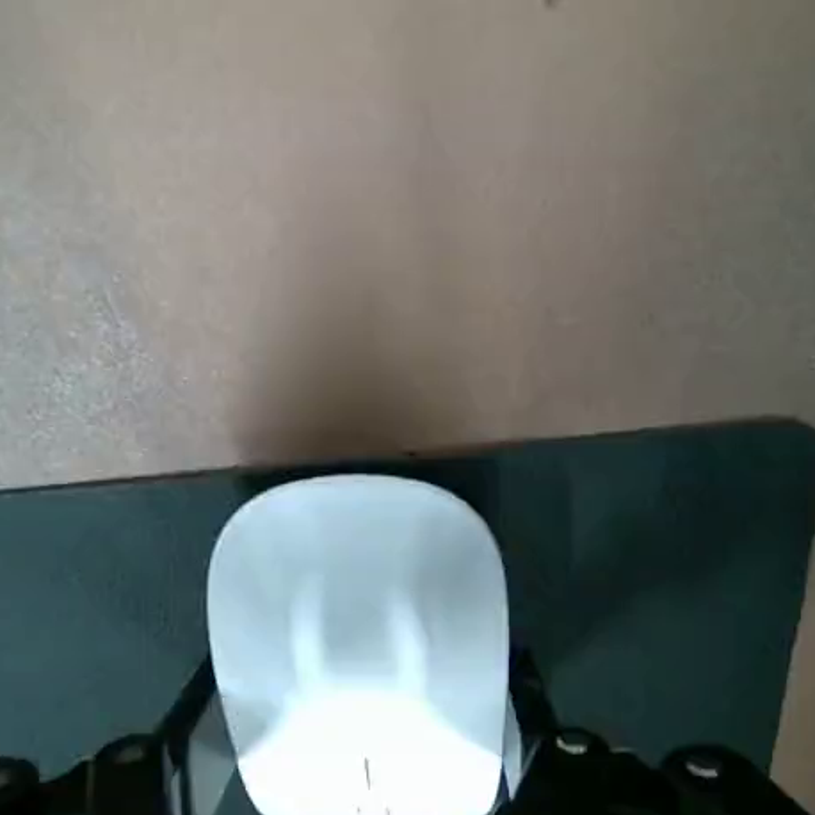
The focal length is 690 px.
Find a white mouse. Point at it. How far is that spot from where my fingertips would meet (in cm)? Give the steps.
Where the fingertips would meet: pixel (373, 671), depth ≈ 15.6 cm
White mouse: pixel (360, 600), depth ≈ 13.4 cm
Forward = object depth - fingertip depth = 13.4 - 15.6 = -2.2 cm
Right of the fingertips ≈ -0.1 cm
Down from the fingertips ≈ -2.1 cm
Straight-line distance = √(forward² + right² + down²) = √((-2.2)² + (-0.1)² + (-2.1)²) = 3.0 cm
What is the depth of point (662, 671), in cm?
16.6
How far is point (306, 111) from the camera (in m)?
0.108
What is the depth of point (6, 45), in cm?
10.5
